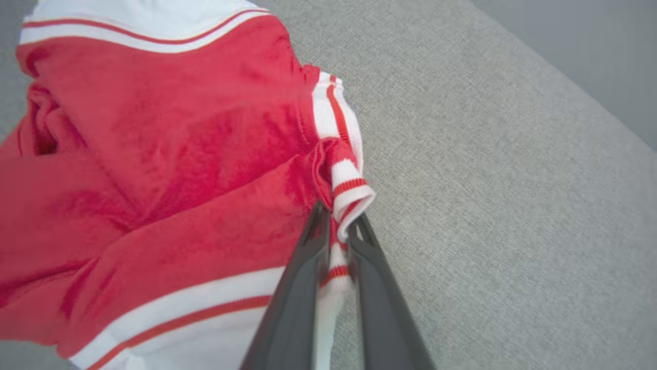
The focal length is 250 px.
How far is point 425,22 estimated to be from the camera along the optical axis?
0.594 ft

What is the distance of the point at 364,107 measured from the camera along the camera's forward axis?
159 millimetres

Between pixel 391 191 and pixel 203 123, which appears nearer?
pixel 203 123

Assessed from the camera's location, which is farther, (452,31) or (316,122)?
(452,31)

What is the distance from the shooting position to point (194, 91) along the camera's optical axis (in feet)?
0.444

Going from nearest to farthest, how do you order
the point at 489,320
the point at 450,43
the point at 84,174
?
the point at 84,174
the point at 489,320
the point at 450,43

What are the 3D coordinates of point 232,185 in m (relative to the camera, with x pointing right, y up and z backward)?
(-0.049, -0.001, -0.132)

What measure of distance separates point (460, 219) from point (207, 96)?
0.163m

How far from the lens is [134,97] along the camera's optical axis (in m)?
0.130

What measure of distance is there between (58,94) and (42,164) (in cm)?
3.7

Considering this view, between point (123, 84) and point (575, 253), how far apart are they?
29.1 cm

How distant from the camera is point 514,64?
0.609ft

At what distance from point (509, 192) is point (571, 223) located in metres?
0.050

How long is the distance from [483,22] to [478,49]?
0.110 feet

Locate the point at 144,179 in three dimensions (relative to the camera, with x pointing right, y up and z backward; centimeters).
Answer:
(-8.7, 0.2, -11.9)

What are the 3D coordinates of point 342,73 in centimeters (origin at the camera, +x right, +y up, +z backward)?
(1.0, 7.1, -16.2)

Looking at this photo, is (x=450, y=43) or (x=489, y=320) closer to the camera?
(x=489, y=320)

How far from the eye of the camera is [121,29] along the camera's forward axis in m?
0.139

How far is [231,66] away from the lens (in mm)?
142

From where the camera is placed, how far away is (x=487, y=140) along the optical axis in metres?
0.169

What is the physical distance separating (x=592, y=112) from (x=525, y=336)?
0.593ft

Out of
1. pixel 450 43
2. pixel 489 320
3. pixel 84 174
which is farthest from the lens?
pixel 450 43

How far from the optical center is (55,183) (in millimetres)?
111
